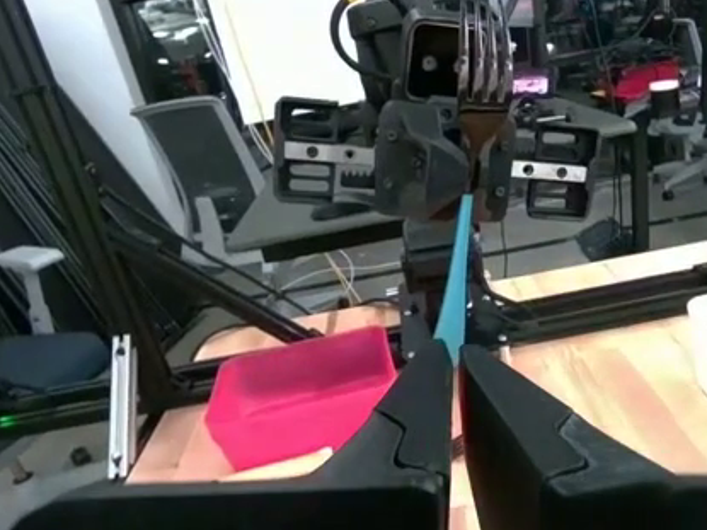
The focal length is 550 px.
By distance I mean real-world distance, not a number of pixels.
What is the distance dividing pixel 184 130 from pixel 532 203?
6.604 feet

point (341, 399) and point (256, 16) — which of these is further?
point (256, 16)

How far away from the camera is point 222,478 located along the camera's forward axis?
1.812ft

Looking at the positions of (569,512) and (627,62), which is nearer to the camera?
(569,512)

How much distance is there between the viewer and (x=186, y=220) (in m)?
2.41

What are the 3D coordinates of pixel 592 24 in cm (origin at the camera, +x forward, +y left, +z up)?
(311.9, -140.9, 142.2)

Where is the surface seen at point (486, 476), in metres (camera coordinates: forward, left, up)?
(0.080, -0.020, -0.031)

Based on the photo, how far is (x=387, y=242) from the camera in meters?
3.22

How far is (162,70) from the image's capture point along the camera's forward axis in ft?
11.60

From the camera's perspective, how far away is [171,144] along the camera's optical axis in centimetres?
222.1

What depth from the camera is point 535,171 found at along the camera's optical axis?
0.32 meters

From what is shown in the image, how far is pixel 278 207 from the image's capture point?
1.24 m

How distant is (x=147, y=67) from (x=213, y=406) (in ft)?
11.20

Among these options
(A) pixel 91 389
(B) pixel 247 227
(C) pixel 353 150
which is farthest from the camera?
(B) pixel 247 227

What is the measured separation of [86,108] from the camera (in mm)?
3108

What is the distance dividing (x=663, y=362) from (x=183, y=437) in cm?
53.1

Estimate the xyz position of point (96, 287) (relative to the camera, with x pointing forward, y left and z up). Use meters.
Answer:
(0.631, 0.278, -0.024)

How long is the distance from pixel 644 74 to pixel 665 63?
3.66 inches

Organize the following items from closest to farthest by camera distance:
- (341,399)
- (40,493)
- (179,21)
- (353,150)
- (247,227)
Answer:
(353,150) < (341,399) < (247,227) < (40,493) < (179,21)

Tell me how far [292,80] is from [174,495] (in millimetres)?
3393

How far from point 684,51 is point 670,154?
1181 millimetres

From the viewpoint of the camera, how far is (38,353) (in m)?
1.73

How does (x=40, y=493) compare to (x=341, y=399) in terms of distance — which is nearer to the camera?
(x=341, y=399)
